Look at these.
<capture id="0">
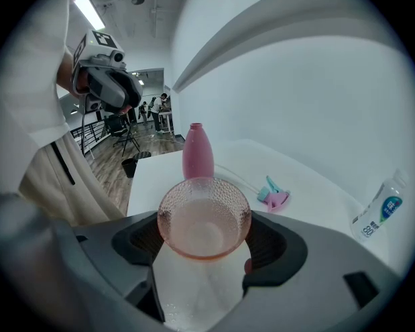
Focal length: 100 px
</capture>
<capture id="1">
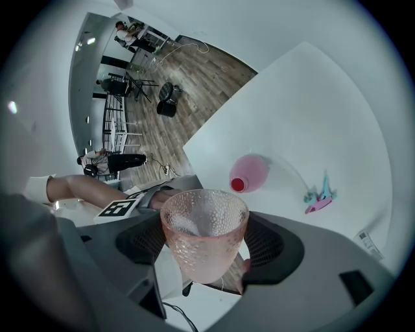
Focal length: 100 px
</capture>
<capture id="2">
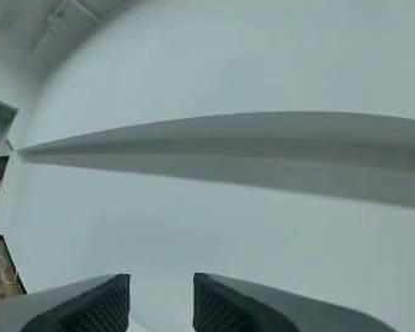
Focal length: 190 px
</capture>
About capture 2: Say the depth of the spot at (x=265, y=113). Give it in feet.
~1.6 ft.

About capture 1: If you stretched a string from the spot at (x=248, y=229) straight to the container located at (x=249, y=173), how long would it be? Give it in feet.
~0.3 ft.

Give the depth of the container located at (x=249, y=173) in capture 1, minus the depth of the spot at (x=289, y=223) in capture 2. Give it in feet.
-1.2 ft.

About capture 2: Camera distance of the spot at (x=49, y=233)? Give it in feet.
~3.4 ft.

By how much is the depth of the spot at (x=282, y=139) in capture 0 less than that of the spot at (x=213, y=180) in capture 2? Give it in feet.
0.7 ft.

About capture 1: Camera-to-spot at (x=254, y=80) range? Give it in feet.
~0.7 ft.

